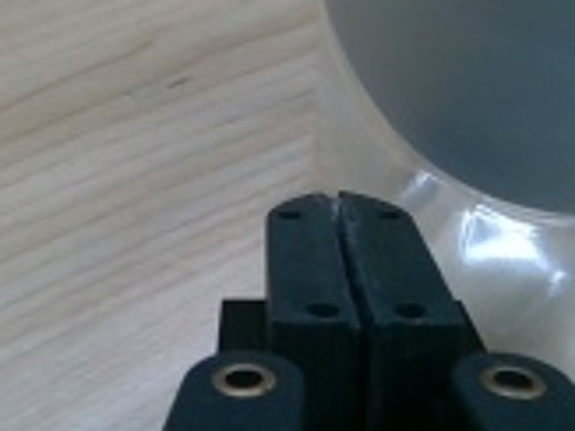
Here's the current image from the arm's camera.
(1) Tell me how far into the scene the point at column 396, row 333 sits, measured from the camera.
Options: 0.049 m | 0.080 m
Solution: 0.080 m
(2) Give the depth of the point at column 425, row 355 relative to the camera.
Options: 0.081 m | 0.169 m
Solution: 0.081 m
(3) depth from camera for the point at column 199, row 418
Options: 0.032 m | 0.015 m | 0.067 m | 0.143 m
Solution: 0.067 m
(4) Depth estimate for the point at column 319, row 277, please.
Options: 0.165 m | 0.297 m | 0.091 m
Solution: 0.091 m
